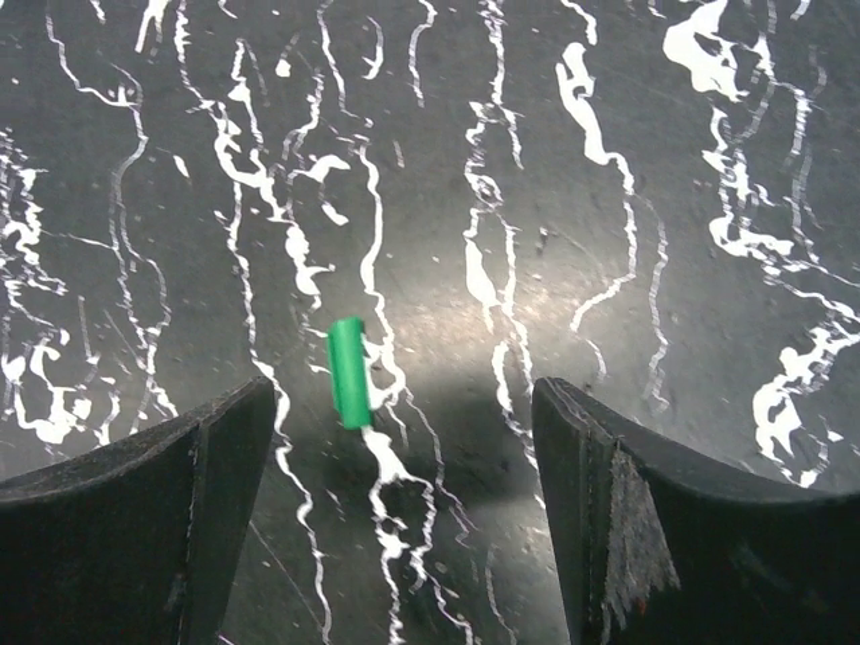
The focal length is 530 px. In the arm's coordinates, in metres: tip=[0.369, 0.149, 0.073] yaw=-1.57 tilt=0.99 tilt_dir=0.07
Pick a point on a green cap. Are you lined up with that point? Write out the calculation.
Green cap: pixel (351, 395)
Spot straight below the gripper: (421, 386)
Gap right in the image ≈ -0.025 m
Gap up in the image ≈ -0.003 m
Image right, in the arm's axes = (cos(yaw), sin(yaw)) = (cos(-1.57), sin(-1.57)) = (0.001, -1.000)
Image up, in the arm's axes = (-sin(yaw), cos(yaw)) = (1.000, 0.001)
Move = gap right × image right + gap up × image up = -0.025 × (0.001, -1.000) + (-0.003) × (1.000, 0.001) = (-0.003, 0.025) m
Goal = tip + move = (0.369, 0.149) + (-0.003, 0.025) = (0.366, 0.174) m
Distance to move = √((-0.003)² + 0.025²) = 0.025 m
Lined up (within 0.02 m)? 0.025 ≥ 0.02, so no
